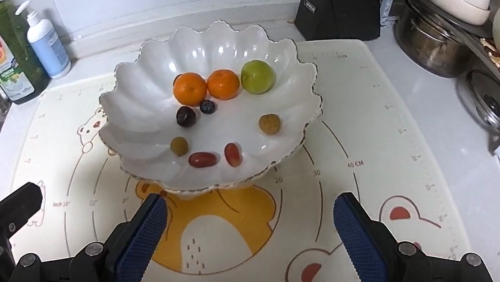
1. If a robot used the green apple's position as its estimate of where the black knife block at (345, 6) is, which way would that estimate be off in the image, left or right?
Left
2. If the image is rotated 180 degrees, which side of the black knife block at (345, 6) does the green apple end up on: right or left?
Right
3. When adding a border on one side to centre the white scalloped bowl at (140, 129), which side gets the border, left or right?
Left
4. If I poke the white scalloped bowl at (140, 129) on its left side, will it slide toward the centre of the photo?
Yes
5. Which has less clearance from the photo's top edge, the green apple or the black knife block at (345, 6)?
The black knife block
